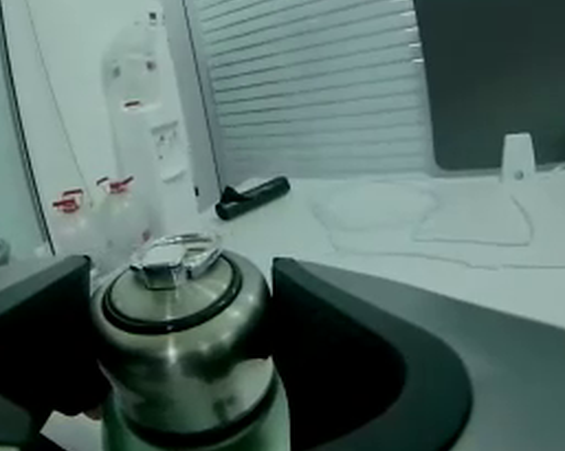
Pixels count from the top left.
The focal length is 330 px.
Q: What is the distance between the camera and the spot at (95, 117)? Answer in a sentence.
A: The spot at (95, 117) appears at a camera distance of 58.3 inches.
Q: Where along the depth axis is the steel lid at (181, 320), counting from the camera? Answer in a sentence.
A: The distance between the camera and the steel lid at (181, 320) comes out to 3.8 inches.
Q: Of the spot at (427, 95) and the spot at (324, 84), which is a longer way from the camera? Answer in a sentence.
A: In terms of distance to the camera, between the spot at (427, 95) and the spot at (324, 84) the larger belongs to the spot at (324, 84).
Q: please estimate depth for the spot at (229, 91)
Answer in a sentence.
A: The depth of the spot at (229, 91) is 21.3 inches.
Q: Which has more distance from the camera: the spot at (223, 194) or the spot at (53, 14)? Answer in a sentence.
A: Of the spot at (53, 14) and the spot at (223, 194), the one sitting further away is the spot at (53, 14).
